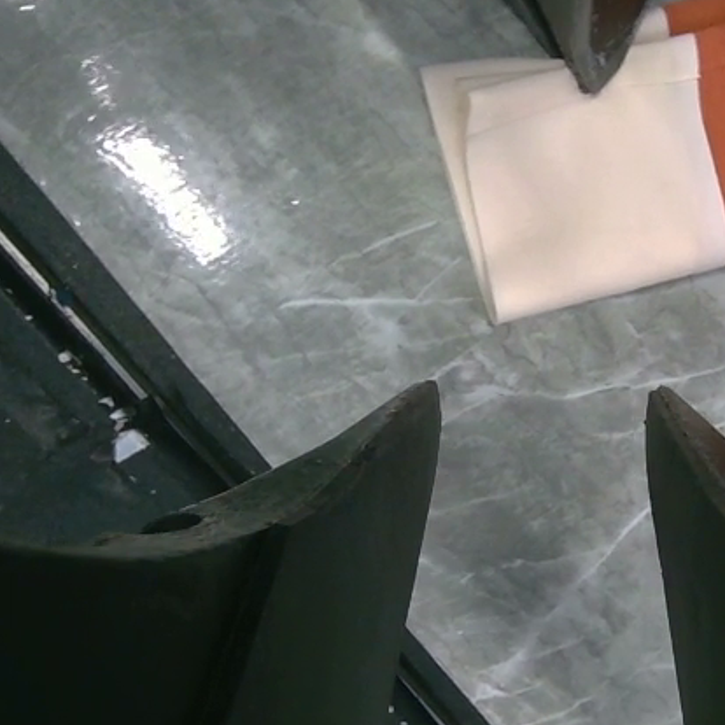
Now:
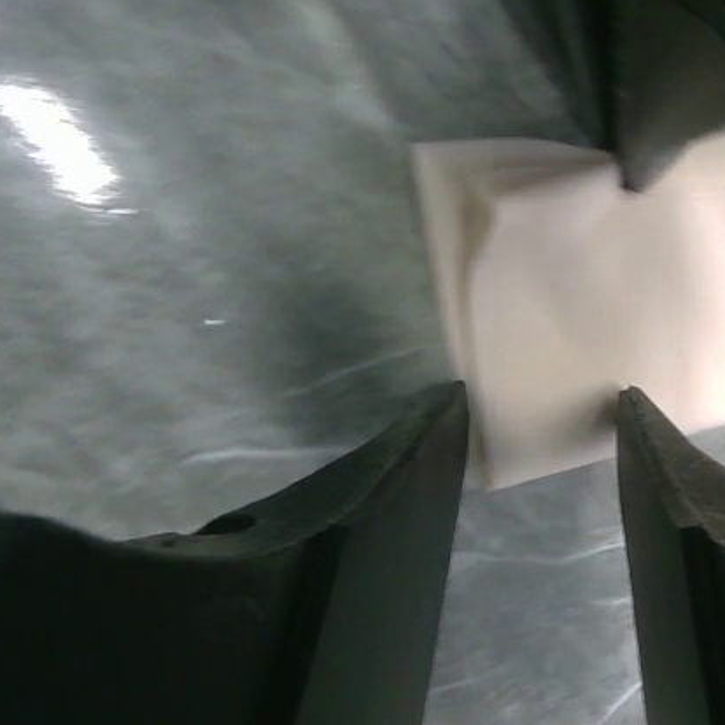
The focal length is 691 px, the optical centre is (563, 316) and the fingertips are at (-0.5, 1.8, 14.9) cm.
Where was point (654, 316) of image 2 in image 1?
[616, 189]
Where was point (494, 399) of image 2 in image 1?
[498, 259]
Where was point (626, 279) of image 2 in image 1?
[590, 161]
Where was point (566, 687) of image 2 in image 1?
[582, 508]
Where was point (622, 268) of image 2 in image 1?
[586, 152]
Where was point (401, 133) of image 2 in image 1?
[414, 64]
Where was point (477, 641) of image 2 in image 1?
[503, 462]
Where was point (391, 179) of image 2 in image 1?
[409, 97]
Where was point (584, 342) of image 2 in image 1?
[562, 211]
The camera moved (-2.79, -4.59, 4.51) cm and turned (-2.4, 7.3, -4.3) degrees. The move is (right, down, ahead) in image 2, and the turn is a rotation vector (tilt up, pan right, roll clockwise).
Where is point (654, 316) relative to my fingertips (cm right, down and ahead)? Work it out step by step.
Match in image 1: (616, 189)
Lens distortion: small
With the camera's turn undone = (616, 189) rotated by (2.4, -7.3, 4.3) degrees = (538, 160)
Shift in y = 160 - 316 = -156 px
Pixels from centre = 160 - 316 = -156 px
Depth = (focal length * move down - pixels from centre * move ahead) / shift = (691 * (-4.59) - (-156) * 4.51) / (-156) = (-3171.69 - (-703.56)) / (-156) = -2468.13 / (-156) = 15.8 cm
Right of the camera = (x - centre x) * depth / focal length = (654 - 563) * 15.8 / 691 = 2.1 cm
Down from the camera = (y - centre y) * depth / focal length = (316 - 316) * 15.8 / 691 = 0.0 cm
From the fingertips = (right, down, depth) - fingertips = (2.1, 0.0, 15.8) - (-0.5, 1.8, 14.9) = (2.6, -1.8, 0.9) cm
If I closed now, would that point be between the fingertips? no
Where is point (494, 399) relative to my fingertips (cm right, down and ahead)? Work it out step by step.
Match in image 1: (498, 259)
Lens distortion: small
With the camera's turn undone = (498, 259) rotated by (2.4, -7.3, 4.3) degrees = (413, 220)
Shift in y = 220 - 399 = -179 px
Pixels from centre = 220 - 316 = -96 px
Depth = (focal length * move down - pixels from centre * move ahead) / shift = (691 * (-4.59) - (-96) * 4.51) / (-179) = (-3171.69 - (-432.96)) / (-179) = -2738.73 / (-179) = 15.3 cm
Right of the camera = (x - centre x) * depth / focal length = (494 - 563) * 15.3 / 691 = -1.5 cm
Down from the camera = (y - centre y) * depth / focal length = (399 - 316) * 15.3 / 691 = 1.8 cm
From the fingertips = (right, down, depth) - fingertips = (-1.5, 1.8, 15.3) - (-0.5, 1.8, 14.9) = (-1.0, 0.0, 0.4) cm
If I closed now, would that point be between the fingertips? yes
